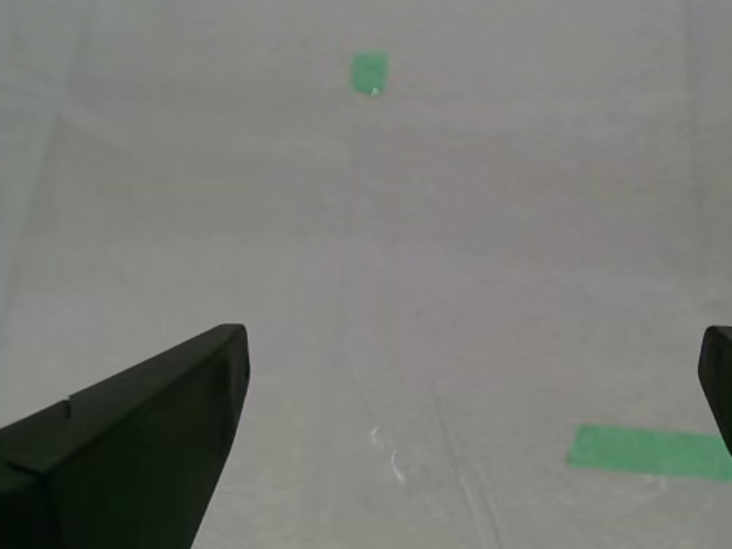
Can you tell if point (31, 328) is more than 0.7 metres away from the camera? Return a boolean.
false

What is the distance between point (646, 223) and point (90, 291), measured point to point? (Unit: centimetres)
28 centimetres

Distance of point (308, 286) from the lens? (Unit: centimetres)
30 centimetres

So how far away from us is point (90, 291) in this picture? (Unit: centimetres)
31 centimetres

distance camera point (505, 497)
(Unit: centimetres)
26 centimetres

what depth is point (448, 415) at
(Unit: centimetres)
28 centimetres

